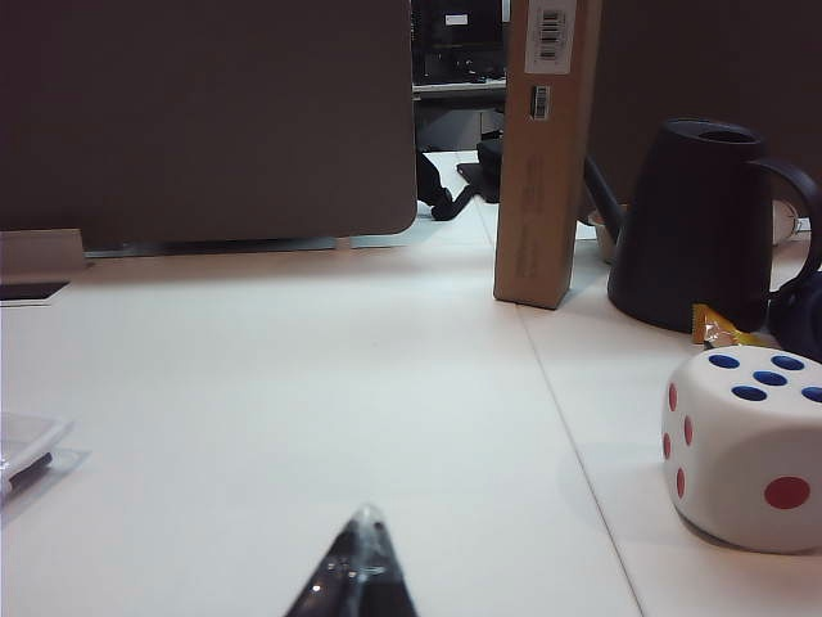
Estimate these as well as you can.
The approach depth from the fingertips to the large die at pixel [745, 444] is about 151 millimetres.
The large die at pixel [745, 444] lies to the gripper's right.
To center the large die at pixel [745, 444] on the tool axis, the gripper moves 166 millimetres to the right and 126 millimetres down.
